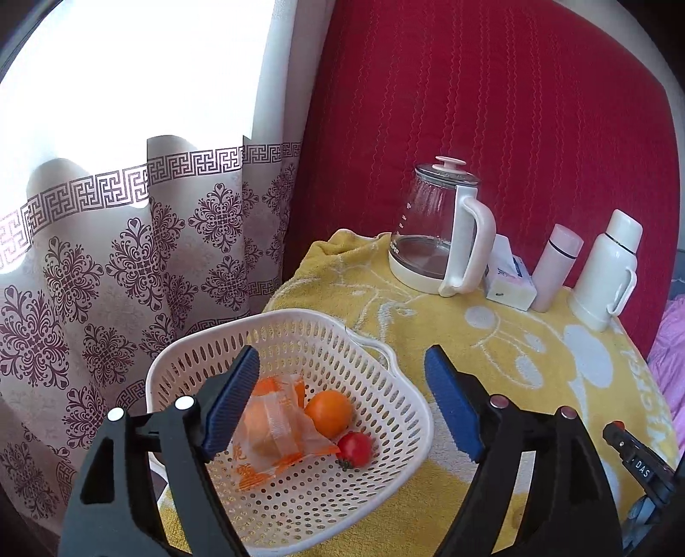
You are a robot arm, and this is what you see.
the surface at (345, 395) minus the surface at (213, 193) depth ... -10 inches
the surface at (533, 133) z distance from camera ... 23 inches
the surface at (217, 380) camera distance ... 3 inches
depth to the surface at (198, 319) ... 23 inches
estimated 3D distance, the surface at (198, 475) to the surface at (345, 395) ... 7 inches
